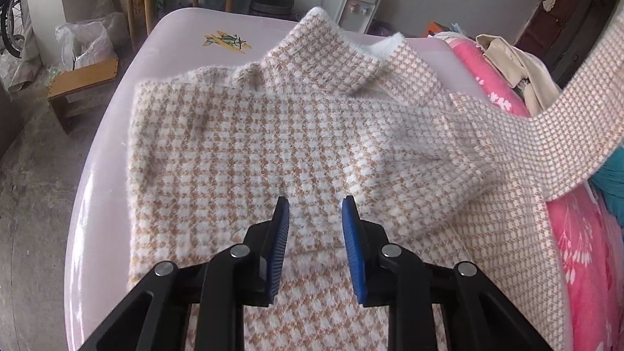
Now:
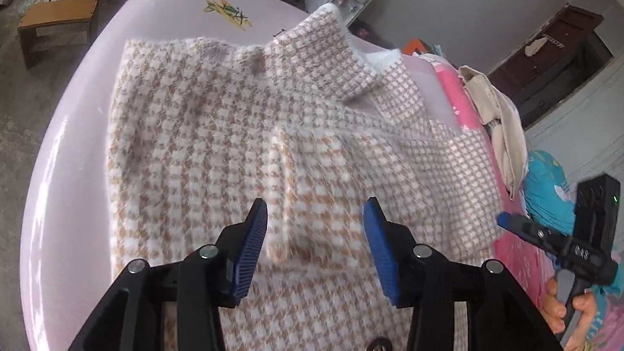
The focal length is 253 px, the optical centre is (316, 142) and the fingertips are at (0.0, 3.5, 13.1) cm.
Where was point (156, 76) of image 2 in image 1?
[161, 106]
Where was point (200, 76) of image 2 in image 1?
[199, 98]
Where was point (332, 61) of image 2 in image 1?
[328, 59]
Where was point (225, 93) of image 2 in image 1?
[225, 108]
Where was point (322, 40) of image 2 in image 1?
[314, 42]
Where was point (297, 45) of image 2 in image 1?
[290, 52]
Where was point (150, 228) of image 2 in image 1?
[160, 225]
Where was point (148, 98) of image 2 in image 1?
[158, 125]
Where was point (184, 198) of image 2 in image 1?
[192, 200]
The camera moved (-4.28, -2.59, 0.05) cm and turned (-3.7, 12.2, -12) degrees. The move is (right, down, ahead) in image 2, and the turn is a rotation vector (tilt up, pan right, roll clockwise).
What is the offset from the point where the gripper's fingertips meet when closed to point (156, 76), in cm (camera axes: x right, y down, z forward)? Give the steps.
Same point in image 1: (161, 106)
Lens distortion: noticeable, but triangulation still works here
Corrected for the turn = (161, 106) rotated by (3.7, -12.2, 12) degrees = (87, 37)
Shift in x = 87 - 156 = -69 px
Pixels from centre = 87 - 316 = -229 px
Depth = (focal length * move right - pixels from centre * move ahead) / shift = (253 * (-4.28) - (-229) * 0.05) / (-69) = (-1082.84 - (-11.45)) / (-69) = -1071.39 / (-69) = 15.5 cm
Right of the camera ~ -11.9 cm
Down from the camera ~ -4.9 cm
From the fingertips = (right, down, depth) - fingertips = (-11.9, -4.9, 15.5) - (0.0, 3.5, 13.1) = (-11.9, -8.4, 2.4) cm
Between the fingers? no
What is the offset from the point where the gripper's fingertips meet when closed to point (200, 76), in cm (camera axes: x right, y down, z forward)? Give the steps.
Same point in image 1: (199, 98)
Lens distortion: noticeable, but triangulation still works here
Corrected for the turn = (199, 98) rotated by (3.7, -12.2, 12) degrees = (139, 41)
Shift in x = 139 - 200 = -61 px
Pixels from centre = 139 - 316 = -177 px
Depth = (focal length * move right - pixels from centre * move ahead) / shift = (253 * (-4.28) - (-177) * 0.05) / (-61) = (-1082.84 - (-8.85)) / (-61) = -1073.99 / (-61) = 17.6 cm
Right of the camera ~ -9.0 cm
Down from the camera ~ -5.1 cm
From the fingertips = (right, down, depth) - fingertips = (-9.0, -5.1, 17.6) - (0.0, 3.5, 13.1) = (-9.0, -8.6, 4.5) cm
Between the fingers? no
